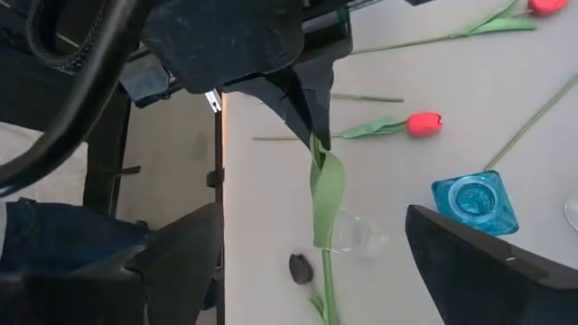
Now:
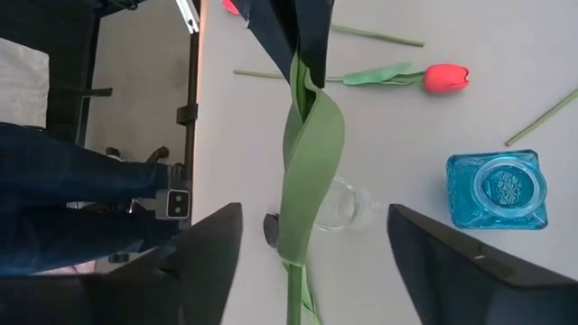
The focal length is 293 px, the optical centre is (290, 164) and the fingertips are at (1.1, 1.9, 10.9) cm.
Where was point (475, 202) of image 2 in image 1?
[455, 215]
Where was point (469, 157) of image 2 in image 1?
[446, 181]
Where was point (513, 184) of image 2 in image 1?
[480, 197]
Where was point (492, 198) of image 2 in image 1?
[466, 209]
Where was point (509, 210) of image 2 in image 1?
[481, 217]
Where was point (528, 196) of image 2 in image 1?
[492, 204]
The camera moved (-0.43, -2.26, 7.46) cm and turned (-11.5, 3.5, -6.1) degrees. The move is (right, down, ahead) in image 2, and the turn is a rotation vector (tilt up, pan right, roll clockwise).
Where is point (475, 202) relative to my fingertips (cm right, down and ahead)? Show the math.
Same point in image 1: (455, 215)
Lens distortion: small
With the camera's turn undone = (455, 215) rotated by (11.5, -3.5, 6.1) degrees = (426, 171)
Disparity in x = 426 - 475 = -49 px
Pixels from centre = 426 - 290 = 136 px
Depth = (focal length * move right - pixels from centre * move ahead) / disparity = (293 * (-0.43) - 136 * 7.46) / (-49) = (-125.99 - 1014.56) / (-49) = -1140.55 / (-49) = 23.3 cm
Right of the camera: about 14.9 cm
Down from the camera: about 3.1 cm
Offset = (right, down, depth) - fingertips = (14.9, 3.1, 23.3) - (1.1, 1.9, 10.9) = (13.8, 1.2, 12.4) cm
Would the fingertips close on that exact spot? no
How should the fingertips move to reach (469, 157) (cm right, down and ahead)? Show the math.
Same point in image 1: (446, 181)
Lens distortion: small
With the camera's turn undone = (446, 181) rotated by (11.5, -3.5, 6.1) degrees = (425, 138)
Disparity in x = 425 - 469 = -44 px
Pixels from centre = 425 - 290 = 135 px
Depth = (focal length * move right - pixels from centre * move ahead) / disparity = (293 * (-0.43) - 135 * 7.46) / (-44) = (-125.99 - 1007.1) / (-44) = -1133.09 / (-44) = 25.8 cm
Right of the camera: about 15.9 cm
Down from the camera: about -0.6 cm
Offset = (right, down, depth) - fingertips = (15.9, -0.6, 25.8) - (1.1, 1.9, 10.9) = (14.8, -2.5, 14.9) cm
Would the fingertips close on that exact spot? no
